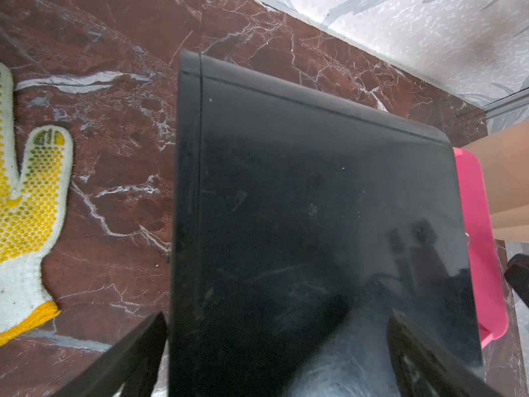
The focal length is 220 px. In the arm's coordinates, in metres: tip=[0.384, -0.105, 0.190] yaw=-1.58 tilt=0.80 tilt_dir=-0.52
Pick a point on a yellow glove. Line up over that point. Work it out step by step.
Yellow glove: at (11, 207)
Spot straight below the gripper: (275, 323)
Error right in the picture ~ -0.162 m
Error up in the picture ~ 0.061 m
Picture right, in the arm's axes = (cos(yaw), sin(yaw)) = (cos(-1.58), sin(-1.58)) = (-0.009, -1.000)
Picture up, in the arm's axes = (-sin(yaw), cos(yaw)) = (1.000, -0.009)
Move = error right * picture right + error up * picture up = -0.162 * (-0.009, -1.000) + 0.061 * (1.000, -0.009) = (0.062, 0.161) m
Goal = tip + move = (0.384, -0.105) + (0.062, 0.161) = (0.446, 0.056) m
Length of the move = sqrt(0.062**2 + 0.161**2) = 0.173 m
Lined up to begin with (within 0.02 m)? 0.173 >= 0.02, so no
